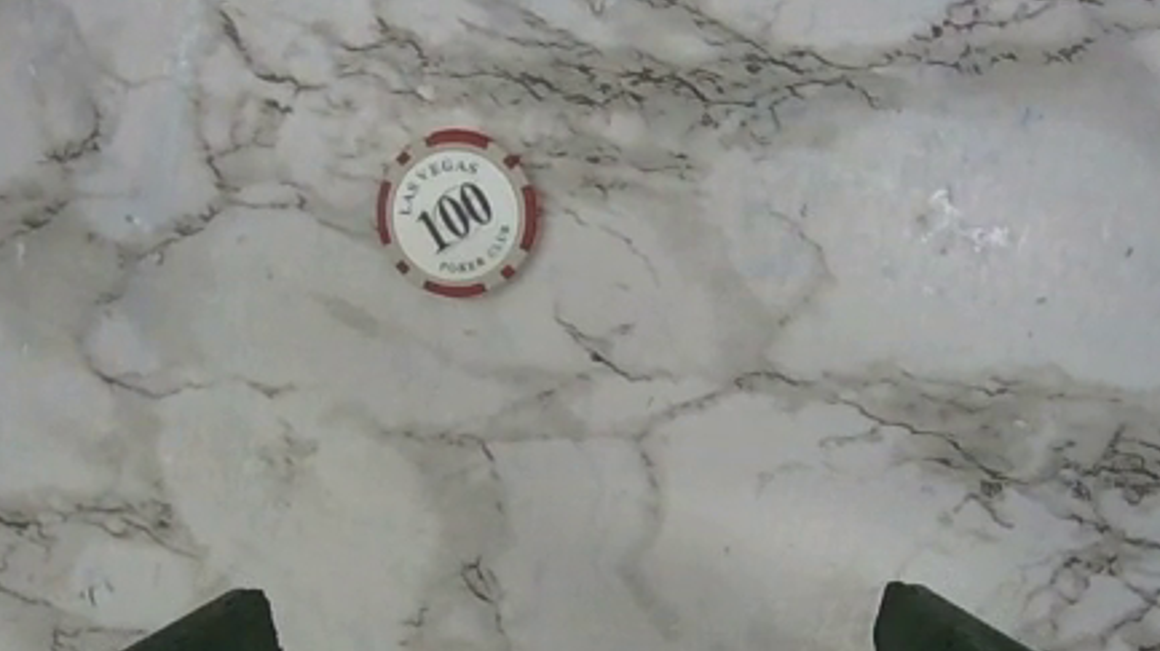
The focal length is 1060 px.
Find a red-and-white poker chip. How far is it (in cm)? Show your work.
Pixel: (459, 202)
Edge pixels: (417, 142), (496, 285)
Apparent size = sqrt((496 - 417)**2 + (285 - 142)**2) = 163 px
Physical size ~ 4.0 cm
Distance = focal length * physical size / apparent size = 1060 * 4.0 / 163 = 26.0 cm
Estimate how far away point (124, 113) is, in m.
0.267
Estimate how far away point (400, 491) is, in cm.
28.4
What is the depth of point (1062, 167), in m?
0.259
